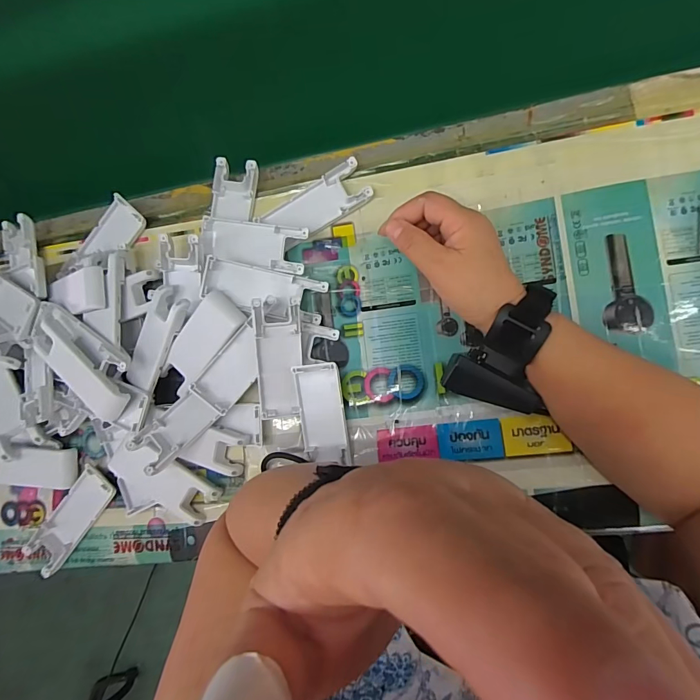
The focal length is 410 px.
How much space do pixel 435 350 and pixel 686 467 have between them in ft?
0.599

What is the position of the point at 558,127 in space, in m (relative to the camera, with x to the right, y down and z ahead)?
(0.174, -0.186, 0.341)

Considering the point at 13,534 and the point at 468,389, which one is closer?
the point at 468,389

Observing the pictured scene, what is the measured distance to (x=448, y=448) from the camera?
1.127ft

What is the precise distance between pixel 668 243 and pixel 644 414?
0.152 m

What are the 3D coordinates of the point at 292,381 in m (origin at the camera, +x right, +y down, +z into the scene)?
(-0.049, 0.027, 0.350)

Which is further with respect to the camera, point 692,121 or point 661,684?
point 692,121

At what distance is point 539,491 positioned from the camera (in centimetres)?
32.6

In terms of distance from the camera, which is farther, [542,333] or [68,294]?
[68,294]

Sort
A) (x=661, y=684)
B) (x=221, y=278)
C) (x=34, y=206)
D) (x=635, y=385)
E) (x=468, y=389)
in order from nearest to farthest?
(x=661, y=684) → (x=635, y=385) → (x=468, y=389) → (x=221, y=278) → (x=34, y=206)

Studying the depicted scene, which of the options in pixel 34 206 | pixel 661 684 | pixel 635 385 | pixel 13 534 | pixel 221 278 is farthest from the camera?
pixel 34 206

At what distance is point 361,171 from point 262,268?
0.410ft

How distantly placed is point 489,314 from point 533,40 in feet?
1.945

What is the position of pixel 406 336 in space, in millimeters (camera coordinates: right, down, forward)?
(50, -12, 360)

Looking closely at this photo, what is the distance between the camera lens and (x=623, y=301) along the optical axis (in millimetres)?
324

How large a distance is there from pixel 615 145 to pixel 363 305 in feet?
0.783

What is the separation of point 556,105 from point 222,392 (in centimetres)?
37.9

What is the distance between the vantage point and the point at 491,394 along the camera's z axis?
318 mm

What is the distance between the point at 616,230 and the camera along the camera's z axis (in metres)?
0.326

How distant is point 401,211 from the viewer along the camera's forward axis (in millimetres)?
311

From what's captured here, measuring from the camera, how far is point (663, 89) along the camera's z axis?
330 millimetres

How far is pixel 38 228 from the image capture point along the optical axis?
424 mm

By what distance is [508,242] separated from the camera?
347 millimetres
